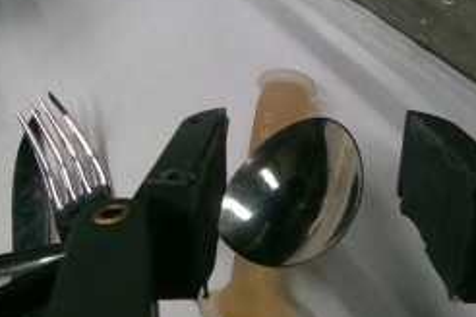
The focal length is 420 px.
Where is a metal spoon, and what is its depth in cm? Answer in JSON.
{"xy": [291, 201], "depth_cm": 10.1}
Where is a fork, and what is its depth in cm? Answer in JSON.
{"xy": [80, 186], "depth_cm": 16.0}
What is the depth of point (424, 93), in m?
0.142
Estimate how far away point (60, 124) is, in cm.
18.4
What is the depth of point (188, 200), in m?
0.069
